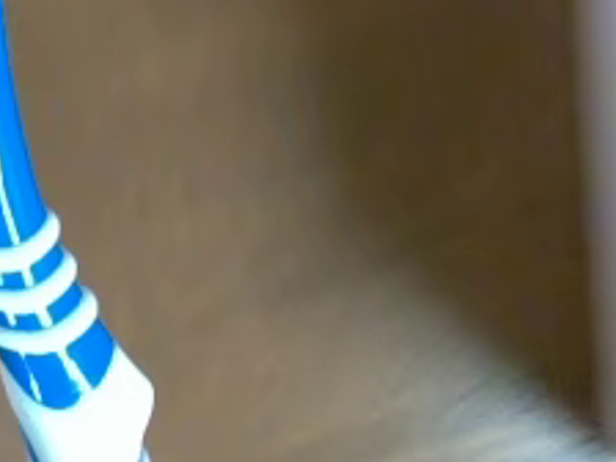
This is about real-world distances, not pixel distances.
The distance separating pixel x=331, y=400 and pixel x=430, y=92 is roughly 7.0 cm.
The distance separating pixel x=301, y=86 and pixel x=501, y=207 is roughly 5.1 cm.
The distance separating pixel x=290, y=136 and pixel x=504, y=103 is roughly 4.4 cm.
